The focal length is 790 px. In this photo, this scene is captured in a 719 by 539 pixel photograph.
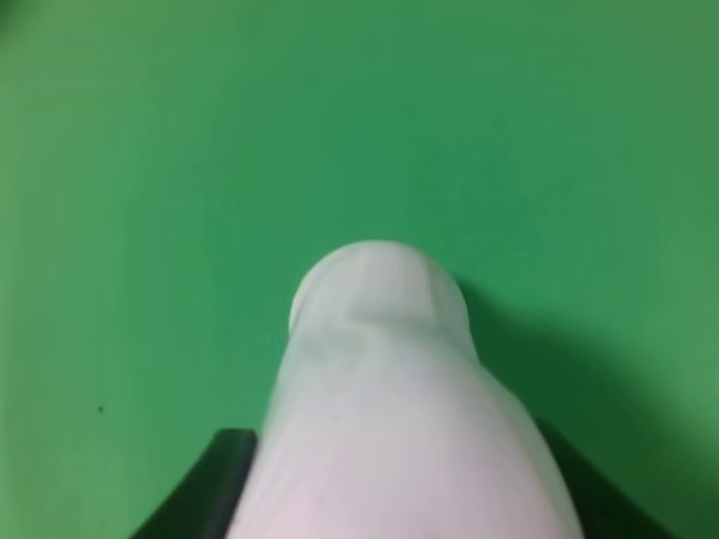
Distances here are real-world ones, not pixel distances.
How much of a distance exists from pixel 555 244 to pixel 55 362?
0.151 meters

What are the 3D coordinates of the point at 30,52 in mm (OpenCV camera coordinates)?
(-114, -75, 277)

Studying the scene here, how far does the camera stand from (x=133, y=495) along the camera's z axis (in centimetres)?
22.4

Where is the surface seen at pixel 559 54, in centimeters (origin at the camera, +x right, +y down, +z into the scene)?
(5.9, -6.4, 23.6)

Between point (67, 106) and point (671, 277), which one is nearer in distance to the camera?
point (671, 277)

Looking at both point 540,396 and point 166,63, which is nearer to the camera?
point 540,396

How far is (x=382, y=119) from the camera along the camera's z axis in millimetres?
242

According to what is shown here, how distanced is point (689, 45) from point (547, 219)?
0.066m

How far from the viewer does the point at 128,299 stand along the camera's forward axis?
0.242 meters

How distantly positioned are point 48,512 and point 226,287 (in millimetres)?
81

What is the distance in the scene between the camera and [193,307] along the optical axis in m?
0.237

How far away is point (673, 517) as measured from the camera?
196 millimetres

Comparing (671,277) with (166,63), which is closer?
(671,277)

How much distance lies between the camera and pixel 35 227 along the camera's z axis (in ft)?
0.838

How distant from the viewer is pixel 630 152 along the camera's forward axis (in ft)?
0.733

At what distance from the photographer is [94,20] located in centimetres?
27.6

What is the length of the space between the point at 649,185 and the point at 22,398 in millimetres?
191

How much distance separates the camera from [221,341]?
0.232 m

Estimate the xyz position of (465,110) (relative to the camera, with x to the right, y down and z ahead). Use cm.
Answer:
(3.1, -4.7, 23.7)
